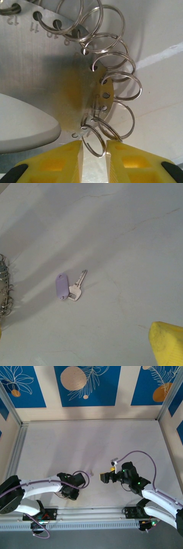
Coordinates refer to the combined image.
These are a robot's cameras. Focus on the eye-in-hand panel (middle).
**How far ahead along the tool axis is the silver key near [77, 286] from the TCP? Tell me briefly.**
About 5.0 inches along the axis.

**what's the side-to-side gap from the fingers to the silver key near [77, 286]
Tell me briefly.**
Should be 0.2 inches to the right.

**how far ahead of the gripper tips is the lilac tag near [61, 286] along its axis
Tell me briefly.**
Roughly 5.4 inches.

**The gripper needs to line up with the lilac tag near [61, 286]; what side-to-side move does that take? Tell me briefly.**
Estimate: 0.8 inches to the left.

